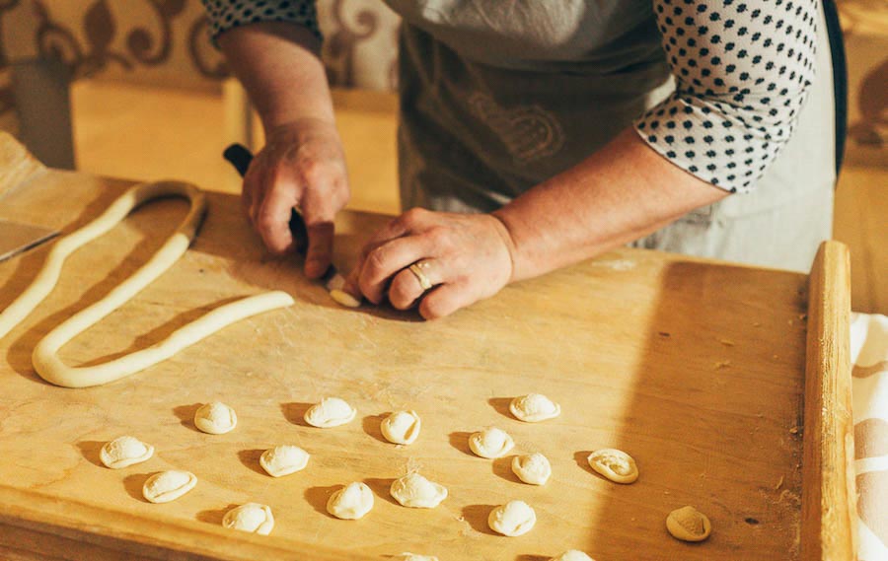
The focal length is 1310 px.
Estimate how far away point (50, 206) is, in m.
1.23
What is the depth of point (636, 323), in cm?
108.6
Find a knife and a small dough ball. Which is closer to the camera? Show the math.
Knife: pixel (296, 218), depth ≈ 119.5 cm
Small dough ball: pixel (417, 492), depth ≈ 89.1 cm
Comparison: 89.1 < 119.5
Closer to the camera: small dough ball
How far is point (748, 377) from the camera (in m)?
1.02
